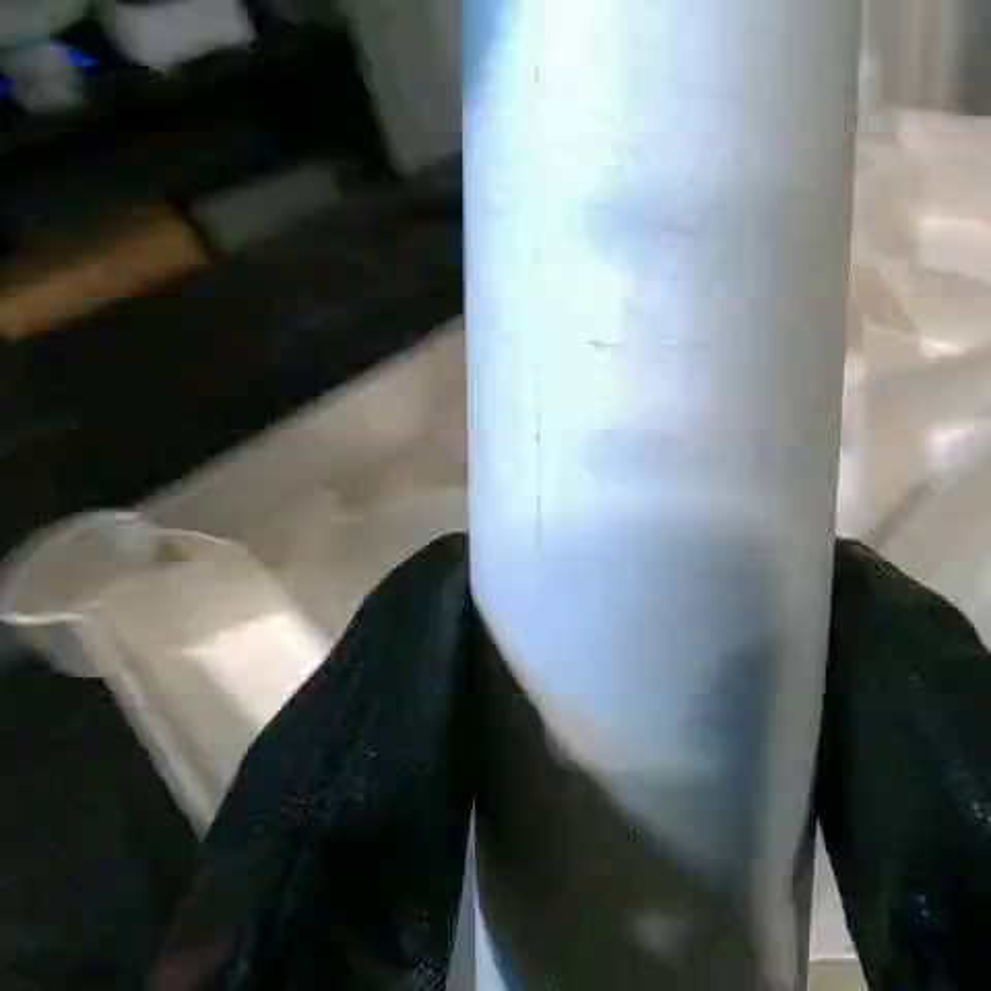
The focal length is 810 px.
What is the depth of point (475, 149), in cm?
7.8
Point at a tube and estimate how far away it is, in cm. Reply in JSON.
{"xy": [657, 145], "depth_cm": 7.0}
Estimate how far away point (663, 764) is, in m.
0.078
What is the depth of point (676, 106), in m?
0.069
